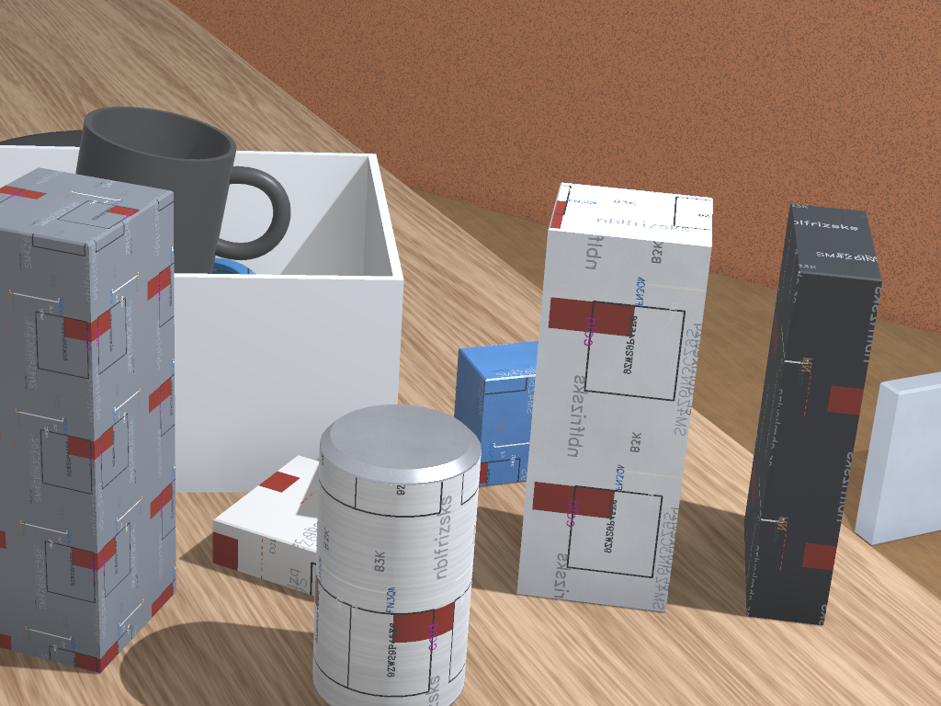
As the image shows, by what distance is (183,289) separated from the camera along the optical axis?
2.860ft

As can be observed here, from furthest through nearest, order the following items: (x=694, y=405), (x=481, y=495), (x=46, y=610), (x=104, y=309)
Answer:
(x=694, y=405) > (x=481, y=495) > (x=46, y=610) > (x=104, y=309)

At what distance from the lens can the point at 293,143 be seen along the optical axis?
1458 millimetres

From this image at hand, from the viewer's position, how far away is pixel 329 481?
0.713 meters

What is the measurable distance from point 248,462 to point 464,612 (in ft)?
0.692

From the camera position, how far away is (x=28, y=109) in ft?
4.913

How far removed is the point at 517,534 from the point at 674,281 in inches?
7.41

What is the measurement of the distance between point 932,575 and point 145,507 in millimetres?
1964

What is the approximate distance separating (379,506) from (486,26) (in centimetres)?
309.8

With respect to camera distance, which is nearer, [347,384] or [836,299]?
[836,299]

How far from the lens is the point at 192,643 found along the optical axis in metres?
0.794

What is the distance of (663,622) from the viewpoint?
83.4 cm

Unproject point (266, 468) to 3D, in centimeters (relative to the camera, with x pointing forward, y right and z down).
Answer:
(91.8, -10.5, 6.0)

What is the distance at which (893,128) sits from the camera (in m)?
3.288

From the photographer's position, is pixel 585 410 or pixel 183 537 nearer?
pixel 585 410

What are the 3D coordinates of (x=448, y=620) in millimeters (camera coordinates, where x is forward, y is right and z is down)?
(734, -9, 110)

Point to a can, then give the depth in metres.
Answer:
(394, 557), 0.710 metres

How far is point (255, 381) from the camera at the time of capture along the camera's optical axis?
0.897 meters
